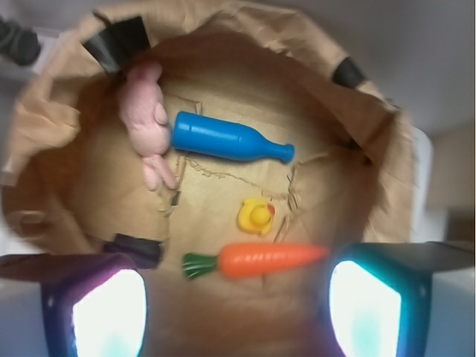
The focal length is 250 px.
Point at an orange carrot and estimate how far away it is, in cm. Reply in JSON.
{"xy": [256, 260], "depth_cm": 20.9}
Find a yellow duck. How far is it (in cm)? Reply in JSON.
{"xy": [256, 216], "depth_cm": 21.2}
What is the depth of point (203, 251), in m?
0.228
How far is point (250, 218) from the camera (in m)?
0.216
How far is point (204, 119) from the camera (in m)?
0.209
